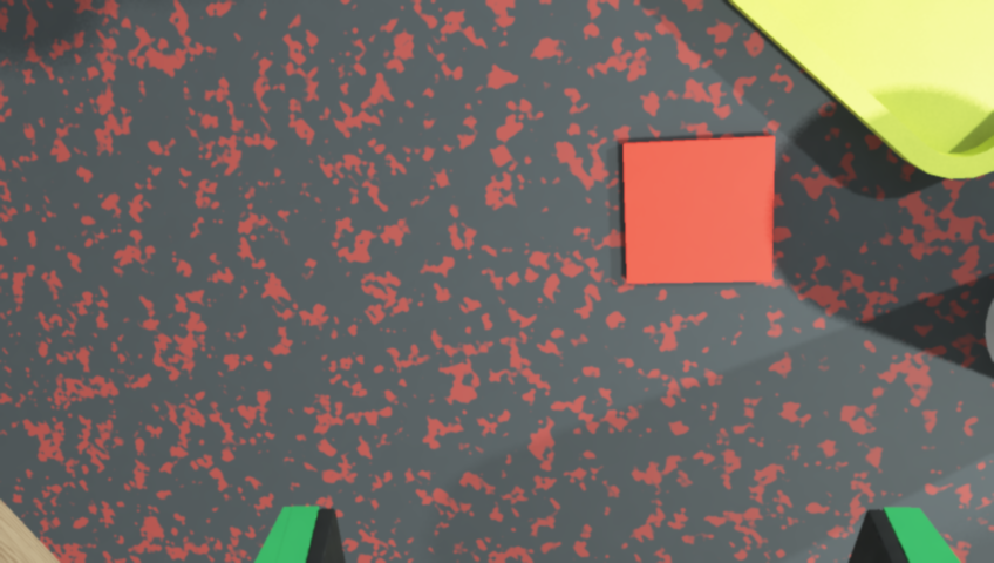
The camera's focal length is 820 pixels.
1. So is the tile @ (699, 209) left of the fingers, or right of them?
I'd say right.
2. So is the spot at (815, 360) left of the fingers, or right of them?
I'd say right.
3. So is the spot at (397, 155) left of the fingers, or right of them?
I'd say left.
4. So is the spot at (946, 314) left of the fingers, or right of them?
I'd say right.
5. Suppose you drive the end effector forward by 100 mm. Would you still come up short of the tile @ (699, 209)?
Yes.
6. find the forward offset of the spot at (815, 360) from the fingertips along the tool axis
Approximately 6.9 in.
